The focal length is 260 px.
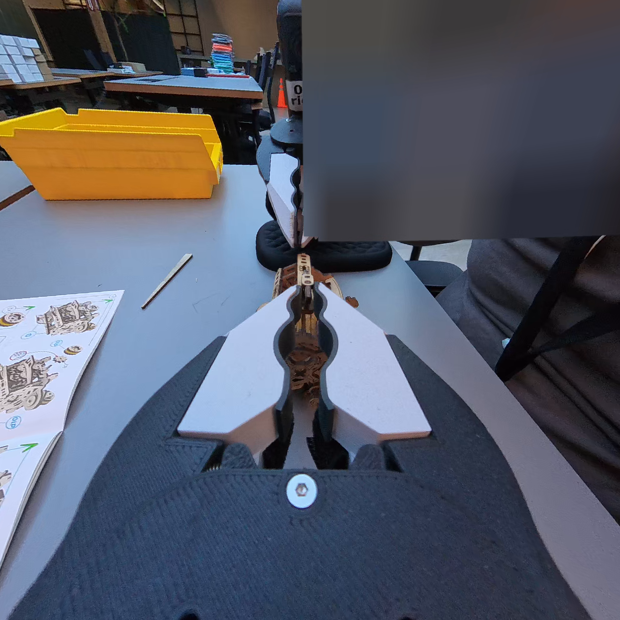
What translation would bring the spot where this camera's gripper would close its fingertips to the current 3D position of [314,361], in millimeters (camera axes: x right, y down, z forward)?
(3, 48, 19)

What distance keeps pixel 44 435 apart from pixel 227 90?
5.502 ft

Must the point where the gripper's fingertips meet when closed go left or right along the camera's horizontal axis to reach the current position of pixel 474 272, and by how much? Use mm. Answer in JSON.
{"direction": "right", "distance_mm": 191}

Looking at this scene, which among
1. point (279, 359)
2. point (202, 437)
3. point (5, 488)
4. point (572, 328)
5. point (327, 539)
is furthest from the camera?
point (572, 328)

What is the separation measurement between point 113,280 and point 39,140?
0.28 meters

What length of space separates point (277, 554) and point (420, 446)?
0.123ft

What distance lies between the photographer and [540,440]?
188 millimetres

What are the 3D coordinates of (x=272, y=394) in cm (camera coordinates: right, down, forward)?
(-1.1, 2.4, 7.4)

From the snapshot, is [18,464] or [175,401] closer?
[175,401]

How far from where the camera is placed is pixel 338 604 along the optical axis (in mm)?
38

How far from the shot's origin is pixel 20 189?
18.02 inches

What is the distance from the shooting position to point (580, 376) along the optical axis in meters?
0.21

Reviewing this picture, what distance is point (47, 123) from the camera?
1.521ft

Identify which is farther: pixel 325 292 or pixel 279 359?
pixel 325 292

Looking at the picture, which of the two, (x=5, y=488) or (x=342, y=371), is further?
(x=5, y=488)

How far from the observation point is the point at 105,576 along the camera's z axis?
41mm

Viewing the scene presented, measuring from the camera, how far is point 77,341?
0.22 m

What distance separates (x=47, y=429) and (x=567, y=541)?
1.065 feet

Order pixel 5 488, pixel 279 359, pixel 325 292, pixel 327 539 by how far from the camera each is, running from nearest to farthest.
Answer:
pixel 327 539, pixel 279 359, pixel 325 292, pixel 5 488

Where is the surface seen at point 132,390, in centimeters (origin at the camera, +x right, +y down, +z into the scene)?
(-13.4, 6.1, 19.7)

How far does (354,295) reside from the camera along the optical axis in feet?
0.97

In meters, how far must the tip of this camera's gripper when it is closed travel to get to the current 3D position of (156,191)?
0.44

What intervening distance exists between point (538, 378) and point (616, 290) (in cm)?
10.0

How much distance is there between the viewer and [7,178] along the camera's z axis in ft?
1.61

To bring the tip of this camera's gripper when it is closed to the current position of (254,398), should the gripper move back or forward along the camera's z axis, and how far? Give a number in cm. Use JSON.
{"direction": "back", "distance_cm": 8.0}

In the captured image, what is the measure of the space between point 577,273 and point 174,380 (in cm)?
27.4

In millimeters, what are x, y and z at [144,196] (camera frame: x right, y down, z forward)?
(-288, -199, 454)
